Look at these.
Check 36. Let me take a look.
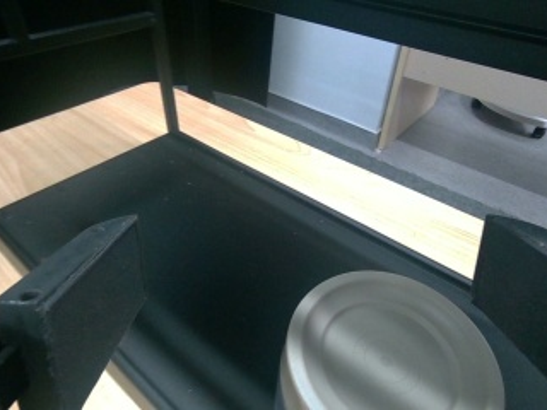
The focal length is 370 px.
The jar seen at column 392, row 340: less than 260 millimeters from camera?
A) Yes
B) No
A) Yes

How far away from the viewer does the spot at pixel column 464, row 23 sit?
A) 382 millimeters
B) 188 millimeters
B) 188 millimeters

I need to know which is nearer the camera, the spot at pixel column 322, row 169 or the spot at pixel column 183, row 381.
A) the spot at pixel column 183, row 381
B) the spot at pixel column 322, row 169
A) the spot at pixel column 183, row 381

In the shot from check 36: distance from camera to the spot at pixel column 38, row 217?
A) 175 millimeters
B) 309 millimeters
B) 309 millimeters

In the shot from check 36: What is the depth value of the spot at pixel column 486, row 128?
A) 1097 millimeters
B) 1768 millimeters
B) 1768 millimeters

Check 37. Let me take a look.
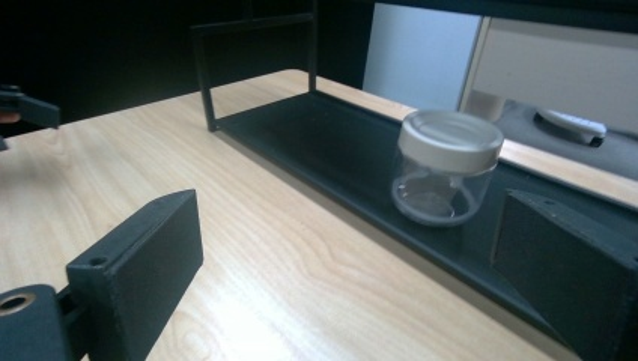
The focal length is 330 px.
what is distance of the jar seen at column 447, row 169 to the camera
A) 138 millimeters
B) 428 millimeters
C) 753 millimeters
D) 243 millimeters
D) 243 millimeters

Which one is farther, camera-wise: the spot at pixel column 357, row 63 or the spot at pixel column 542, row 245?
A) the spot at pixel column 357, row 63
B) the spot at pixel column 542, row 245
A) the spot at pixel column 357, row 63

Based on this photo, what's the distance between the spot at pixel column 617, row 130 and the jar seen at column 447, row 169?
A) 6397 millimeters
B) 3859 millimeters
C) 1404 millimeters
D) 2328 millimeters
D) 2328 millimeters

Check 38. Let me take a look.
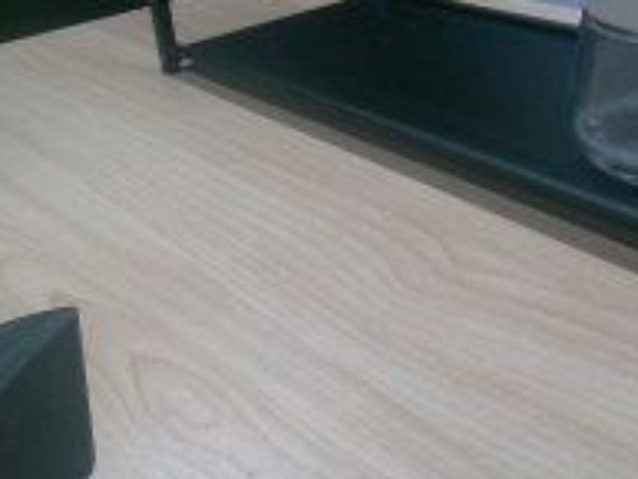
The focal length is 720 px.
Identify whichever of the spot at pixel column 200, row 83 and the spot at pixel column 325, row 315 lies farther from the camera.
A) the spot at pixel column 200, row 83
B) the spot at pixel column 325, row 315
A) the spot at pixel column 200, row 83

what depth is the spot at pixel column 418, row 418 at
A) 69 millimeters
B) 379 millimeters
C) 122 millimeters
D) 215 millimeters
D) 215 millimeters

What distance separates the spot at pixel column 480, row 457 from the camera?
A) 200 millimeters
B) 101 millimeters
A) 200 millimeters

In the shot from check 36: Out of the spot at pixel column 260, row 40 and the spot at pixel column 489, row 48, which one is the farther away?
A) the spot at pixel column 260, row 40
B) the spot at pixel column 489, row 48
A) the spot at pixel column 260, row 40

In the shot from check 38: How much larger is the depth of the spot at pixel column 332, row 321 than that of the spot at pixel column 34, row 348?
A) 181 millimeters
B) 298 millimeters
A) 181 millimeters

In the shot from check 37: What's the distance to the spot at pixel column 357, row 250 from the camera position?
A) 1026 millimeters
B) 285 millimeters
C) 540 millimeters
B) 285 millimeters

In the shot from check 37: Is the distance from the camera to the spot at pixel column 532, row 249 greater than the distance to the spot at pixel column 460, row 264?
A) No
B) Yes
A) No

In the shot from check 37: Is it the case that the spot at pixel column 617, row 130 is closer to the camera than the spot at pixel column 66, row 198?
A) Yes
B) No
B) No

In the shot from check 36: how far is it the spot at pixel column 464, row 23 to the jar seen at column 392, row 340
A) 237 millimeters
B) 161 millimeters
B) 161 millimeters

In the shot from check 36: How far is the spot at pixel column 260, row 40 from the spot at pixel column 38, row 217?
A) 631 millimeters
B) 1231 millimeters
B) 1231 millimeters

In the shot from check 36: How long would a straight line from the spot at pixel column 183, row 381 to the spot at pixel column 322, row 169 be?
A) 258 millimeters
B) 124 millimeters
A) 258 millimeters

